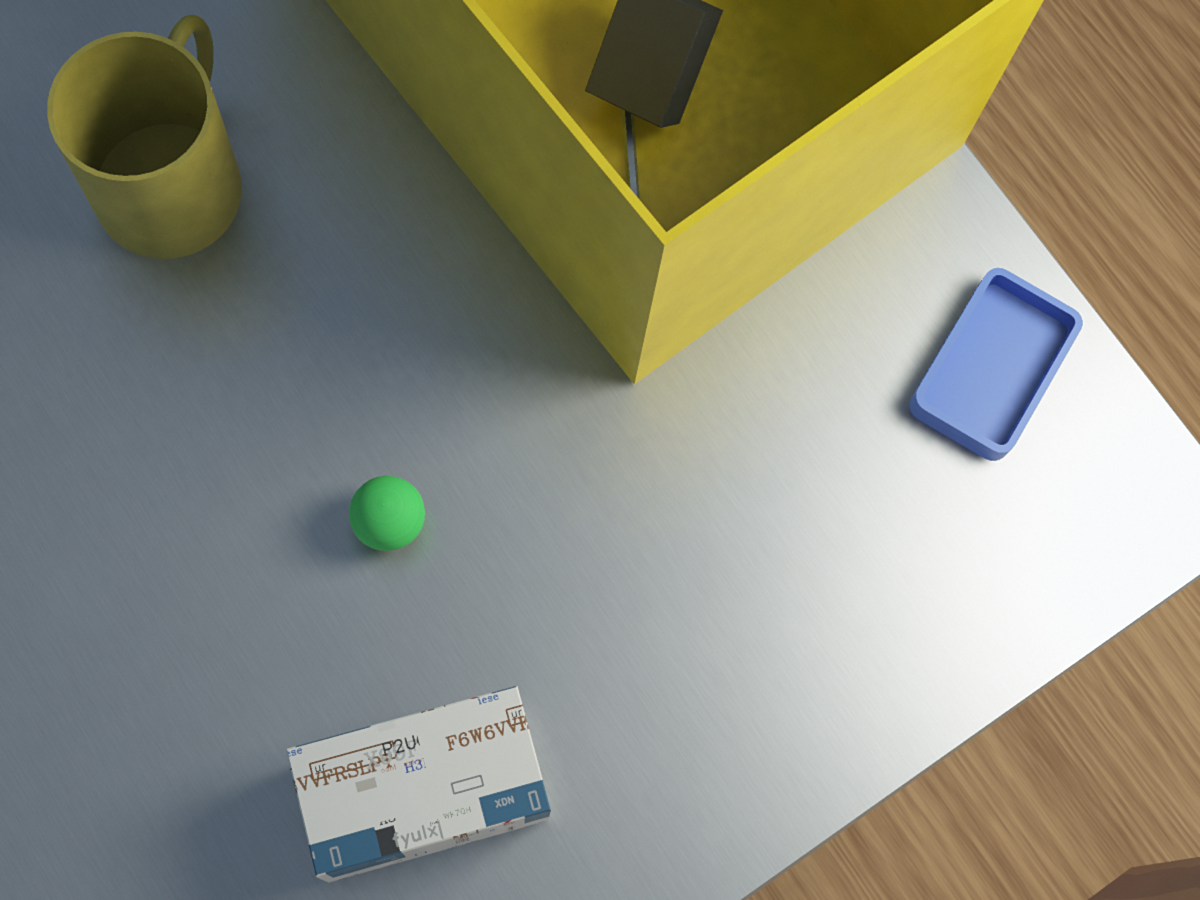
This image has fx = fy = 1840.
1. At what distance from the camera does pixel (x=858, y=135) appear?
A. 1804 millimeters
B. 951 millimeters
B
2. how far between the box located at (x=653, y=56) and the tray located at (x=996, y=364)
A. 275 millimeters
B. 143 millimeters
A
3. I want to know how far pixel (x=921, y=397) is from pixel (x=858, y=135).
A. 41 millimeters
B. 89 millimeters
C. 413 millimeters
D. 192 millimeters
D
4. Quick one: depth of pixel (x=355, y=198)?
A. 2040 millimeters
B. 6820 millimeters
C. 3730 millimeters
D. 1116 millimeters
D
5. How much distance separates the camera from the tray located at (x=996, y=364)?
A. 2183 millimeters
B. 4318 millimeters
C. 8544 millimeters
D. 1103 millimeters
D
